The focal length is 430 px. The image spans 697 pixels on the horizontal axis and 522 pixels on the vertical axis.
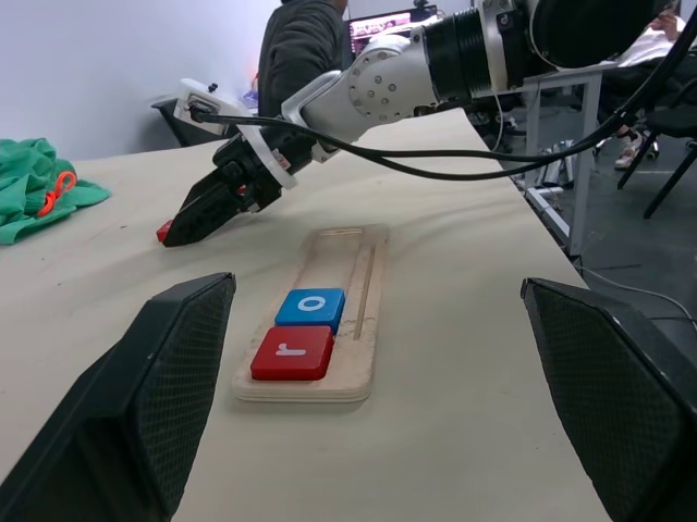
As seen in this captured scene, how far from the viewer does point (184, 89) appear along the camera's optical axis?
300mm

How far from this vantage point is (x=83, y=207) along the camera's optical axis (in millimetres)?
501

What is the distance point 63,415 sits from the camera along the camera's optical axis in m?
0.056

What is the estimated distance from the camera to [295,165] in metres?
0.331

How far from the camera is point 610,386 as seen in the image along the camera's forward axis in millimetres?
69

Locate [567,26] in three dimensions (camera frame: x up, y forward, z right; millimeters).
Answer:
(127, 227, 117)

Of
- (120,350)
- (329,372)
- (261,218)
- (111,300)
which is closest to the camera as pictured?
(120,350)

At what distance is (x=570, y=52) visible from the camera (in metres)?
0.236

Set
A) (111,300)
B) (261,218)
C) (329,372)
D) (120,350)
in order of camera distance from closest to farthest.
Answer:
(120,350) < (329,372) < (111,300) < (261,218)

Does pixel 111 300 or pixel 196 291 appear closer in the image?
pixel 196 291

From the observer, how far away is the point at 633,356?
0.064m

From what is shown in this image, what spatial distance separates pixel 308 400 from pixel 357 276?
0.089 metres

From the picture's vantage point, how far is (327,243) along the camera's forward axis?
11.50 inches

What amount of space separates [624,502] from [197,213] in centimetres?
31.8

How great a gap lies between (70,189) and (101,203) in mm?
41

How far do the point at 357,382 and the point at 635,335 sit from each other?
115mm

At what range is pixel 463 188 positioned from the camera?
1.166 feet

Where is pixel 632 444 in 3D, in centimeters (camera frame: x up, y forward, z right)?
(-2.7, 6.4, 4.3)

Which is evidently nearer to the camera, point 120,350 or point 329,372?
point 120,350

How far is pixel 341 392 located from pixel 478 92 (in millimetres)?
219

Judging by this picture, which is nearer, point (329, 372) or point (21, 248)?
point (329, 372)

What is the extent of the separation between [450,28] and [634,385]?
0.263m

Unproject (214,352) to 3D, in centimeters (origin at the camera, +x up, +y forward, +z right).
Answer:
(-1.8, 8.5, -2.7)
